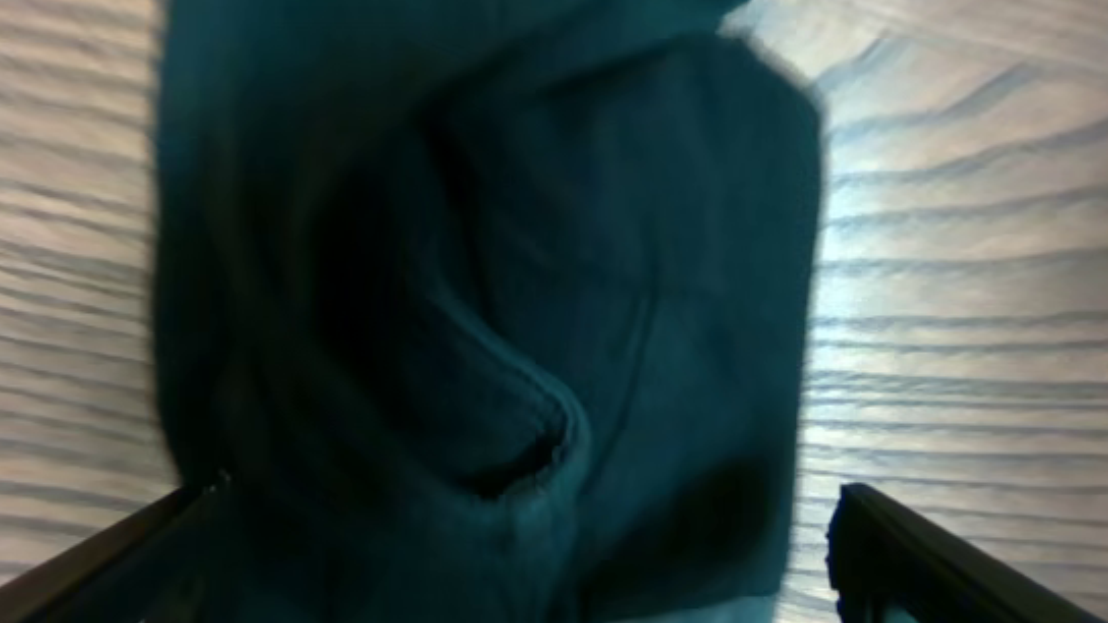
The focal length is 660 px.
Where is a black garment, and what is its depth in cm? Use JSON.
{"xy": [483, 255], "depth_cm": 12.9}
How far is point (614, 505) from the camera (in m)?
0.13
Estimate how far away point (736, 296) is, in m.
0.14
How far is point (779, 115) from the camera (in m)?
0.14
